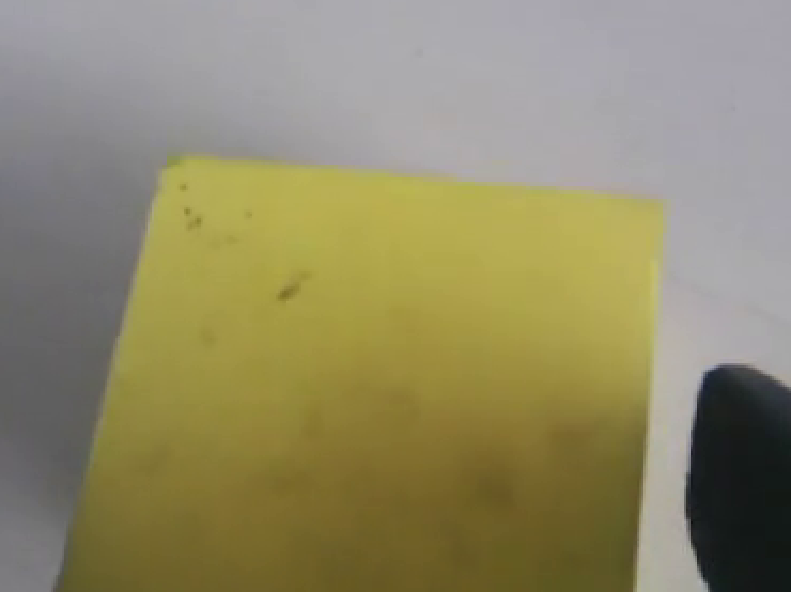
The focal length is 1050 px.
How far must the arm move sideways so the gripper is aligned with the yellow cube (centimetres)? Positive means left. -0.3
